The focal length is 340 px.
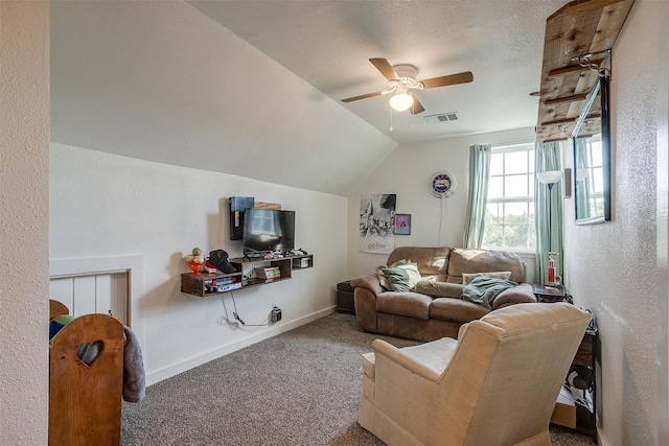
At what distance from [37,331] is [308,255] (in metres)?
3.38

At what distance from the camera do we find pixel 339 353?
3.48 metres

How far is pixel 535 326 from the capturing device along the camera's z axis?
4.65ft

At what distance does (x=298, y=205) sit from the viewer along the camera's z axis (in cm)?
453

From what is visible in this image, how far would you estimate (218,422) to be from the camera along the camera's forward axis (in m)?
2.26

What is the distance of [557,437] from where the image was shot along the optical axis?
6.98 ft

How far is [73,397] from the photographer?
66.0 inches

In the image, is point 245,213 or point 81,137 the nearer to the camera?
point 81,137

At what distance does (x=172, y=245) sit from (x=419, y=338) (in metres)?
2.76

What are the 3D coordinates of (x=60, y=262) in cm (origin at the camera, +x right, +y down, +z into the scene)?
(-185, 27, 230)

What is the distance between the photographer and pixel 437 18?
82.4 inches

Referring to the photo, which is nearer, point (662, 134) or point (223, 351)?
point (662, 134)

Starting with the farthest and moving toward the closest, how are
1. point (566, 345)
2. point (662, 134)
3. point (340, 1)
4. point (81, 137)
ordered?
1. point (81, 137)
2. point (340, 1)
3. point (566, 345)
4. point (662, 134)

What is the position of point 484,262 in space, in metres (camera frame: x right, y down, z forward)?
(1.87, 0.50, 4.25)

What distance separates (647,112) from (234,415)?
2.73m

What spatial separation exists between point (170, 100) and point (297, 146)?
152cm

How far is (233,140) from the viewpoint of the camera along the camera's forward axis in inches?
124

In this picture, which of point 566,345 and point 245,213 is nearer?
point 566,345

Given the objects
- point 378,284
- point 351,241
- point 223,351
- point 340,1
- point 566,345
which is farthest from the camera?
point 351,241

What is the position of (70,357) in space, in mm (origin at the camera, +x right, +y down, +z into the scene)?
(-1282, 655, 1654)

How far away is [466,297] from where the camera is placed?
3748 millimetres

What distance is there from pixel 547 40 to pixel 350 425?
2.45 metres

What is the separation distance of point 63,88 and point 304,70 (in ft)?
5.36
